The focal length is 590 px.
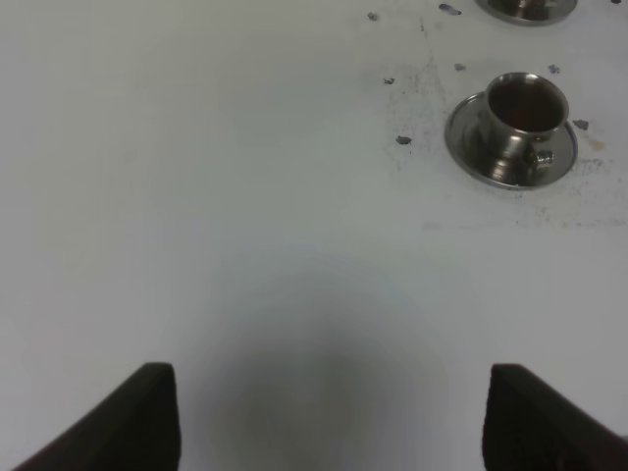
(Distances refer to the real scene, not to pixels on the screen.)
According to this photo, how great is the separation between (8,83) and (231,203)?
19.7cm

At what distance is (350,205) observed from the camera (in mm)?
407

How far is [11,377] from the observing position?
33.4cm

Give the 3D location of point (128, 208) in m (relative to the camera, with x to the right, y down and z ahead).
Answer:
(-0.126, -0.020, 0.395)

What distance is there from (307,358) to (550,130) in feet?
0.715

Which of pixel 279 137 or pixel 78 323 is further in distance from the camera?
pixel 279 137

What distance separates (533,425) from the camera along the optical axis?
0.330 feet

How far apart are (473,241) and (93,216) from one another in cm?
25.0

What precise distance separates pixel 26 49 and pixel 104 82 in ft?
0.236

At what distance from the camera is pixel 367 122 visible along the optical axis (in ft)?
1.462

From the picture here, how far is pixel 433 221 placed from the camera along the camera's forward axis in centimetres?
40.5

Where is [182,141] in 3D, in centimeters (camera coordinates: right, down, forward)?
(-9.8, -7.0, 42.6)

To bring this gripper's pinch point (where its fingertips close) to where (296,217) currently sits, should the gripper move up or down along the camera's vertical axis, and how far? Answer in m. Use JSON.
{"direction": "up", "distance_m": 0.045}

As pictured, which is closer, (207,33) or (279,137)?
(279,137)

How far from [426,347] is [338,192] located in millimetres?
122

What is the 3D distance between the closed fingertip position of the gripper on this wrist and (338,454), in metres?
0.218

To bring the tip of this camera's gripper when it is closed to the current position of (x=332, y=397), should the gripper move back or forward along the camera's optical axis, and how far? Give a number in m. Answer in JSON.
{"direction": "forward", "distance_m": 0.216}

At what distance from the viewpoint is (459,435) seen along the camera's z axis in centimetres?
33.3

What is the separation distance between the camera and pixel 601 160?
0.440m

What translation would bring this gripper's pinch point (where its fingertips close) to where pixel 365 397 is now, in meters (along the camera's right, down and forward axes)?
(0.023, 0.060, 0.217)

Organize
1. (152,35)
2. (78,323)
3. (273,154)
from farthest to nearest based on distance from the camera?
(152,35)
(273,154)
(78,323)

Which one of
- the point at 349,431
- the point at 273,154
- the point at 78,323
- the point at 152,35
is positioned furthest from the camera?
the point at 152,35

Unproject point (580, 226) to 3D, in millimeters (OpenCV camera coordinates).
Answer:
(178, -9, 409)

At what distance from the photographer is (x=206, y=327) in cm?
35.6

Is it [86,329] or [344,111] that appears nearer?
[86,329]

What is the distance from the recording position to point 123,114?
43.5 centimetres

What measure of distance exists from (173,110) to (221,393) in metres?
0.215
